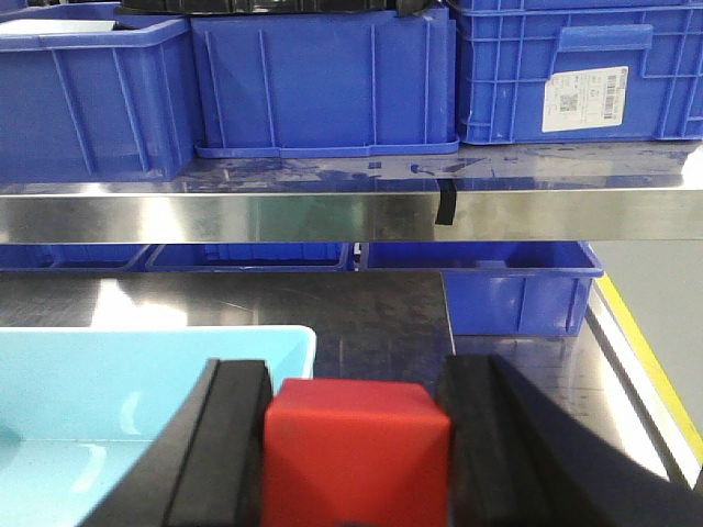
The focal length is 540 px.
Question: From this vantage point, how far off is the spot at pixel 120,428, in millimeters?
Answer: 407 millimeters

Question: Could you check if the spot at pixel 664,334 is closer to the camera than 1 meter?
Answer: no

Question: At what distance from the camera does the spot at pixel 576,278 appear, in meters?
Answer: 1.091 meters

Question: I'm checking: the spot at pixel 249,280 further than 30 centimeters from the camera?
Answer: yes

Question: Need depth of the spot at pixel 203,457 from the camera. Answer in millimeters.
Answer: 82 millimeters

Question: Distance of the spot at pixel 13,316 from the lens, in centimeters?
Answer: 57.1 centimeters

